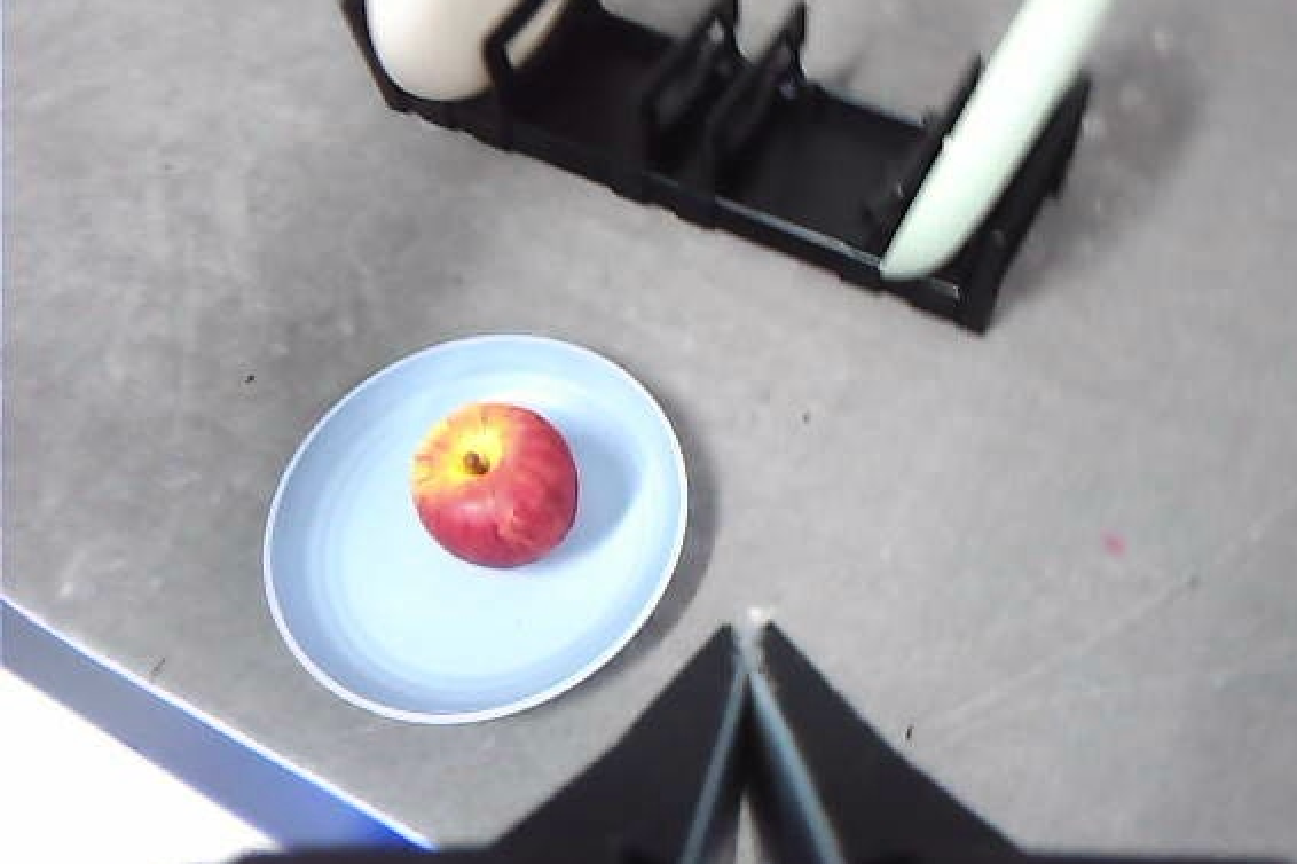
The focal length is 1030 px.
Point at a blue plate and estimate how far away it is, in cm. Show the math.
Position in the image: (459, 642)
Edges: (323, 682), (629, 376)
Size in the image = √((629 − 323)² + (682 − 376)²) = 433 px
Physical size ≈ 20.0 cm
Depth = focal length × physical size / size in the image = 1030 × 20.0 / 433 = 47.6 cm
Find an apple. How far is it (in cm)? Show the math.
Position in the image: (496, 482)
Edges: (411, 484), (578, 484)
Size in the image = 578 − 411 = 167 px
Physical size ≈ 7.1 cm
Depth = focal length × physical size / size in the image = 1030 × 7.1 / 167 = 43.8 cm
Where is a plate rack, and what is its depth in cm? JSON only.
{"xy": [729, 136], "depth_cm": 56.0}
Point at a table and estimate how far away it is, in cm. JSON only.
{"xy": [1190, 477], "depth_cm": 49.6}
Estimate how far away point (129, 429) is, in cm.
54.7
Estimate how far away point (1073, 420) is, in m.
0.515
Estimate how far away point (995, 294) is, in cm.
52.4
